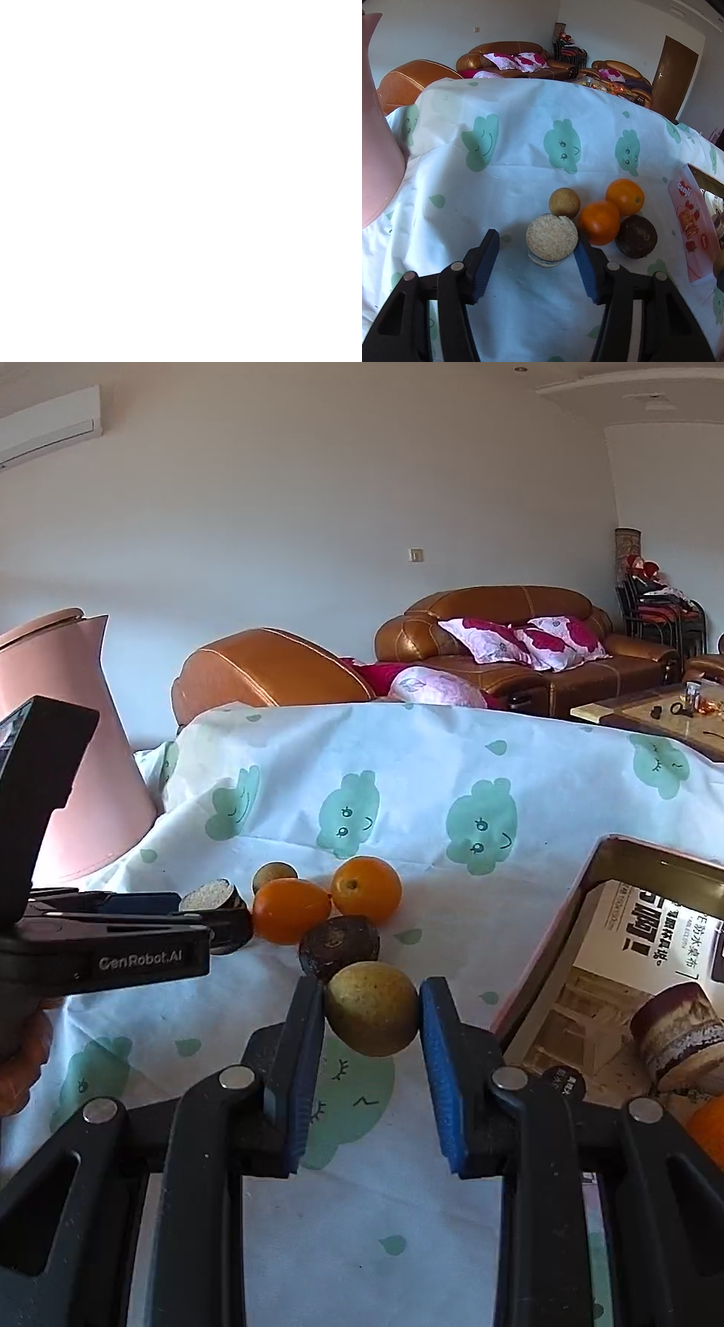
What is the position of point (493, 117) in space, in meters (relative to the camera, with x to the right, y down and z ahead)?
(-0.053, -0.068, 0.169)

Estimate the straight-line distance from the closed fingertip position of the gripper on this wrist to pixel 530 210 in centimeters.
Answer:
2.4

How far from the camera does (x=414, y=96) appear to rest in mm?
684

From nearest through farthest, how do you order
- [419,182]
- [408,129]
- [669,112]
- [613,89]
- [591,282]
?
[591,282] → [419,182] → [408,129] → [613,89] → [669,112]

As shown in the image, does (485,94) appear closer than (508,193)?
No

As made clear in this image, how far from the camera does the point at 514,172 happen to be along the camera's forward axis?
169 mm

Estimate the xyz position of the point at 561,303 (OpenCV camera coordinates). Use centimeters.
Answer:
(1.4, 8.4, 9.5)

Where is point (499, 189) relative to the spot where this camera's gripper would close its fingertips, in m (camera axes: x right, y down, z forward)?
(-0.033, -0.034, 0.023)

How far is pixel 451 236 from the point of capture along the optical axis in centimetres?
10.4

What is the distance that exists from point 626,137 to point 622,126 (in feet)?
0.052

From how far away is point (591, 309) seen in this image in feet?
0.305

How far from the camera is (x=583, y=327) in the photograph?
0.272 ft

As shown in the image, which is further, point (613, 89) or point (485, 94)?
point (613, 89)

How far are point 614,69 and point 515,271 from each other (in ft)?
13.021

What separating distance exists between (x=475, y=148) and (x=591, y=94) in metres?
0.168

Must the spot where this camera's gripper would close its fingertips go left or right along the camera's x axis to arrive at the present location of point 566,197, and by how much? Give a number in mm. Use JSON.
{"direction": "right", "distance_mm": 25}

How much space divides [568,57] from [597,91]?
3.883m

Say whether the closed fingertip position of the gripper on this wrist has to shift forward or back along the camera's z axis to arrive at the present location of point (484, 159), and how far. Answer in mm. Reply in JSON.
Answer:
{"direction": "forward", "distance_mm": 41}

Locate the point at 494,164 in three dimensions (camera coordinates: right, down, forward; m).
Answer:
(-0.049, -0.017, 0.170)

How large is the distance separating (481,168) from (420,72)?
1.023 metres

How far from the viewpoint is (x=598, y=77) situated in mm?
2743

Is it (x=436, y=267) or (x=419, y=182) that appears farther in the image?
(x=419, y=182)

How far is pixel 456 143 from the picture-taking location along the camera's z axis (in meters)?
0.149

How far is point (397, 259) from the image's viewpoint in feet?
0.263

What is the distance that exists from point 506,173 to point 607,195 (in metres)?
0.098

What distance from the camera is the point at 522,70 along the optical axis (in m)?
1.944

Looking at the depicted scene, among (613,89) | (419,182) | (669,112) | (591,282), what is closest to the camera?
(591,282)
